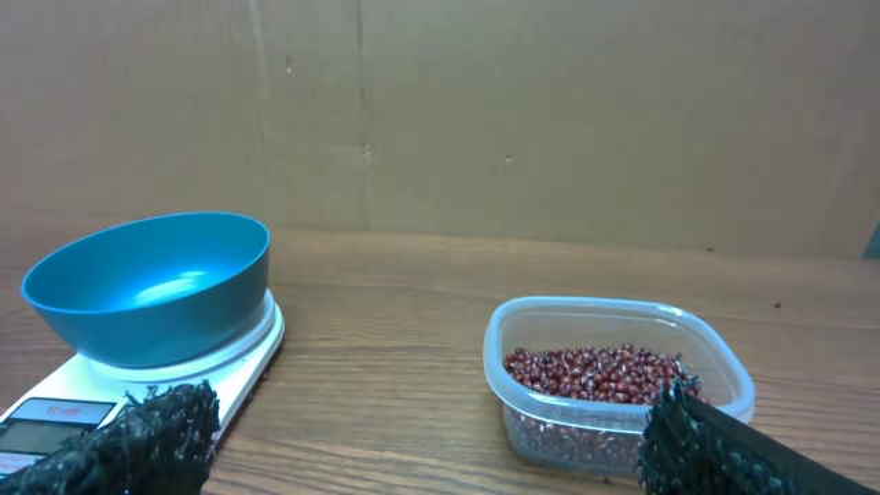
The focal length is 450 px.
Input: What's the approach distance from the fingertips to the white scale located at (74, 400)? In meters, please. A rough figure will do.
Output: 0.17 m along the approach axis.
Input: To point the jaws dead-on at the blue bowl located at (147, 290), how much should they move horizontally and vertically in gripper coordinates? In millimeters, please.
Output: Move the gripper 264 mm to the left and 134 mm down.
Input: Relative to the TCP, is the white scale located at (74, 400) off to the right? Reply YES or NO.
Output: NO
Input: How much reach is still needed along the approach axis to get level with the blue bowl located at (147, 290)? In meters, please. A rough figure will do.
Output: Roughly 0.28 m.
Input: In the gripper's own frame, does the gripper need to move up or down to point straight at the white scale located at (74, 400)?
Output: Go down.
